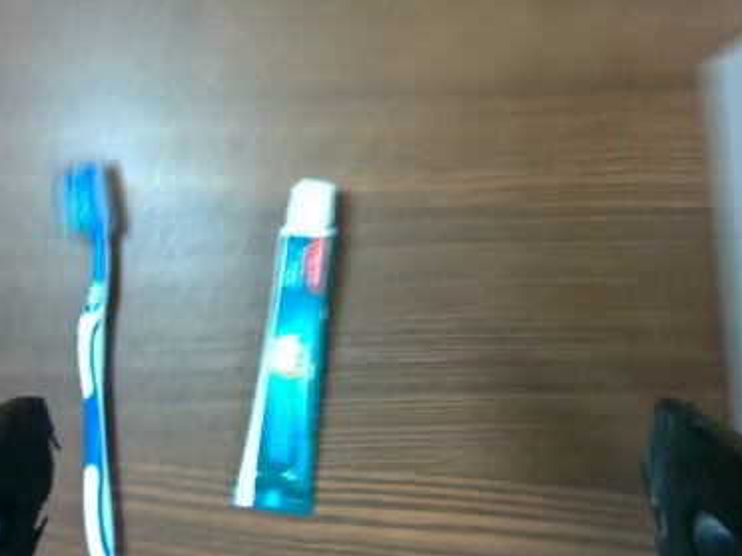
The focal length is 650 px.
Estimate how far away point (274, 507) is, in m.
0.281
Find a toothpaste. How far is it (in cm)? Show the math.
Pixel: (278, 465)
Endpoints: (272, 510), (299, 184)
Apparent size = √((299 - 272)² + (510 - 184)²) = 327 px
Physical size ≈ 14.2 cm
Distance from the camera = focal length · physical size / apparent size = 650 · 14.2 / 327 = 28.2 cm
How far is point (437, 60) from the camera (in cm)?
29.8
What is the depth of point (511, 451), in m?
0.276
